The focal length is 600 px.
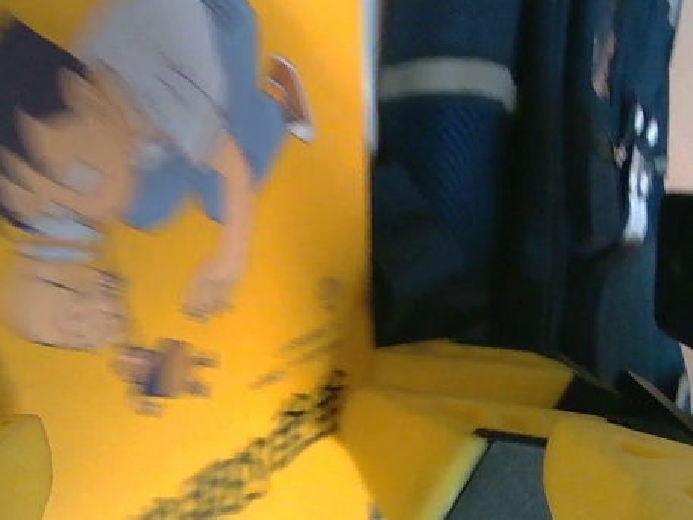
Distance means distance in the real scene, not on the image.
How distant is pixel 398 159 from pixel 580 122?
0.246 ft

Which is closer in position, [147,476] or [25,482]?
[25,482]

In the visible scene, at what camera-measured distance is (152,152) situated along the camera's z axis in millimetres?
118

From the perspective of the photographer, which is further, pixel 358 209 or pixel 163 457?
pixel 358 209

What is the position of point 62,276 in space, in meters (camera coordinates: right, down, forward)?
(-0.051, 0.003, 0.103)

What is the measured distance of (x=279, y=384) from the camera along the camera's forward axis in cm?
15.5

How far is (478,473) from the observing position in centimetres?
13.6

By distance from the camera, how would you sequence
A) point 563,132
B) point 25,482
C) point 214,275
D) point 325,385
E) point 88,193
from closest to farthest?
point 25,482, point 88,193, point 214,275, point 325,385, point 563,132

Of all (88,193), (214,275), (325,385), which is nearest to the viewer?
(88,193)

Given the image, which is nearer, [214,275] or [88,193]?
[88,193]

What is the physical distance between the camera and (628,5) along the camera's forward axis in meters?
0.30

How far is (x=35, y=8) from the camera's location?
9.7 centimetres

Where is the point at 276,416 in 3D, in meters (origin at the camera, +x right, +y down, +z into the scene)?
(-0.018, 0.040, 0.155)

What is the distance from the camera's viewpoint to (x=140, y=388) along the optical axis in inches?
4.60

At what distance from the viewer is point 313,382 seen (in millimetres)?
167

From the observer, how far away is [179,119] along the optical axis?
12.4 centimetres

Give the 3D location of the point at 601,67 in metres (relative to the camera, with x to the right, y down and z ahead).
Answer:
(0.105, -0.080, 0.255)

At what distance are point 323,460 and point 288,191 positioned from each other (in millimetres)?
77

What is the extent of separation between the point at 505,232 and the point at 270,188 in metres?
0.11

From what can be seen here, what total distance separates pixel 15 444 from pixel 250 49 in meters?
0.10

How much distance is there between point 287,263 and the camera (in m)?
0.16

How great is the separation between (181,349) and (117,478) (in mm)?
28

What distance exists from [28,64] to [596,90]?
220 mm
